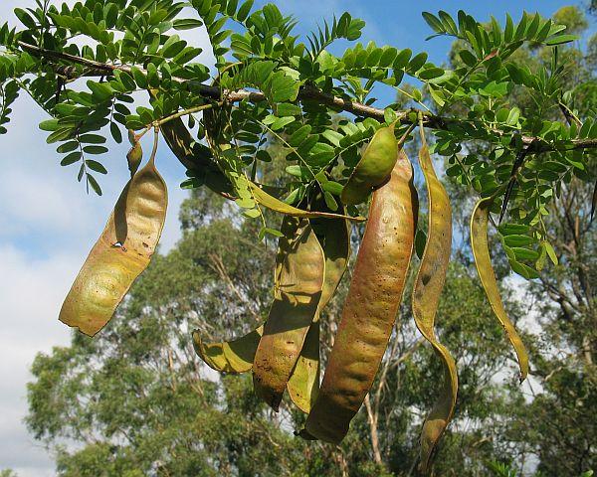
Q: i need the depth for the yellow seed pod at pixel (430, 300)
[metres] A rough figure will do. Digits only.
A: 0.67
Q: How far does the camera sit from point (1, 65) (metres)? A rough figure will do. Digits only.
A: 0.77
Q: Estimate depth: point (301, 295). [metres] A rough figure will do. Digits only.
A: 0.73
Q: Please tell me the depth of point (472, 29) as seen from the camera. [metres] A rough figure will do. Digits only.
A: 0.82
Q: If I'm looking through this camera, how far away is point (243, 358) (metres)? A rough figure will do. Digits only.
A: 0.77
Q: How far from point (243, 358) is the yellow seed pod at pixel (430, 300) (metres)? A rough figure will do. Digits only.
A: 0.17
